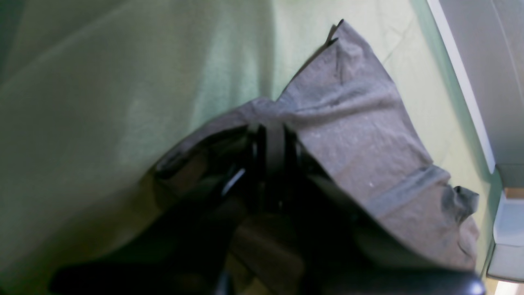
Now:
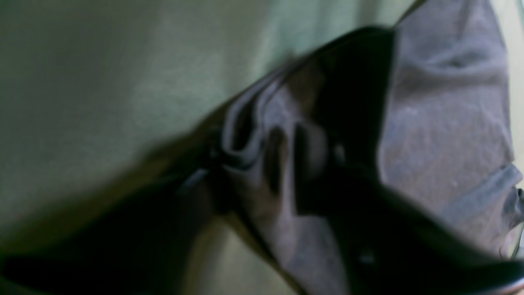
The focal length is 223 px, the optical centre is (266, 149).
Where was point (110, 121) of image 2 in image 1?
[105, 164]
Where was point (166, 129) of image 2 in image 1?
[138, 166]
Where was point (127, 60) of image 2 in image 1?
[114, 130]
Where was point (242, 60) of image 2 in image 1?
[182, 121]
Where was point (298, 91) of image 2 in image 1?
[219, 134]
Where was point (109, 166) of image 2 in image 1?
[105, 190]
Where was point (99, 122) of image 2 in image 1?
[99, 165]
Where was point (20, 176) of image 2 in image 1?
[55, 199]
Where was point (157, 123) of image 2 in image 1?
[132, 163]
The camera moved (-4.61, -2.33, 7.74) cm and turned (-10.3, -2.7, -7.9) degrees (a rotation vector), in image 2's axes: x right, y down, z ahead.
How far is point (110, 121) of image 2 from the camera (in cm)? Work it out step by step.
Same point in image 1: (105, 164)
Lens distortion: small
Without the rotation = (105, 164) rotated by (10.3, 2.7, 7.9) degrees = (121, 103)
Parallax in y = 103 - 121 = -18 px
Pixels from centre = 103 - 149 = -46 px
Depth = (focal length × move down - pixels from centre × move ahead) / parallax = (223 × (-2.33) - (-46) × 7.74) / (-18) = (-519.59 - (-356.04)) / (-18) = -163.55 / (-18) = 9.1 cm
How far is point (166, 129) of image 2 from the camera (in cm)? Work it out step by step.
Same point in image 1: (138, 166)
Lens distortion: small
Without the rotation = (138, 166) rotated by (10.3, 2.7, 7.9) degrees = (152, 109)
Parallax in y = 109 - 129 = -20 px
Pixels from centre = 109 - 149 = -40 px
Depth = (focal length × move down - pixels from centre × move ahead) / parallax = (223 × (-2.33) - (-40) × 7.74) / (-20) = (-519.59 - (-309.6)) / (-20) = -209.99 / (-20) = 10.5 cm
